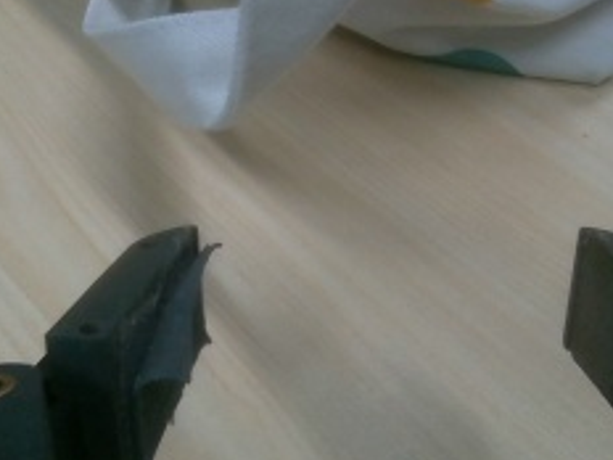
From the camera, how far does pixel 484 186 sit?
169mm

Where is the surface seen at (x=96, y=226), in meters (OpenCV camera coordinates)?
(-0.058, -0.001, 0.162)

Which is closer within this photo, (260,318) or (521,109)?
(260,318)

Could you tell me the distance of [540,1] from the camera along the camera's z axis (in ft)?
0.518

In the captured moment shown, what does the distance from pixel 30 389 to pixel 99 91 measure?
146mm

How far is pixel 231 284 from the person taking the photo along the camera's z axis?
152mm

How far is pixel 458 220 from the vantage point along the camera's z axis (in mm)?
163

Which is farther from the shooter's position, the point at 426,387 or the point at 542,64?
the point at 542,64

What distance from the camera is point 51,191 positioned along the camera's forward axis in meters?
0.168

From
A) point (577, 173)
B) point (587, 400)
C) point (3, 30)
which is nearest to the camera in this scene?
point (587, 400)

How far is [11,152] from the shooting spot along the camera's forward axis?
6.93 inches

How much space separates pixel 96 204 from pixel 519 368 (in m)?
0.122

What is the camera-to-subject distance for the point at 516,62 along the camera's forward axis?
18.8cm

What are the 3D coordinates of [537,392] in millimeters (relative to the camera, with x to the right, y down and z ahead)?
(55, 39, 135)

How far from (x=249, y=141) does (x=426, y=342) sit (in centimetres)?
8.1

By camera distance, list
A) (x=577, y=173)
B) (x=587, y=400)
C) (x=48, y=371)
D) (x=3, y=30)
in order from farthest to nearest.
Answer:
1. (x=3, y=30)
2. (x=577, y=173)
3. (x=587, y=400)
4. (x=48, y=371)

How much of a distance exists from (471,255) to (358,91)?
69mm

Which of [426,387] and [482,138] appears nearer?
[426,387]

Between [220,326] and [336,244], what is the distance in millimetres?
38

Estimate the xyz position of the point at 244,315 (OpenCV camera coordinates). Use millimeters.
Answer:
(-16, 22, 147)

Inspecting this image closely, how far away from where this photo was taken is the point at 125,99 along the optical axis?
0.616 ft

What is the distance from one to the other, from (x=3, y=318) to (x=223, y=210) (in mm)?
62

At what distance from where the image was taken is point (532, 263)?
0.509 ft
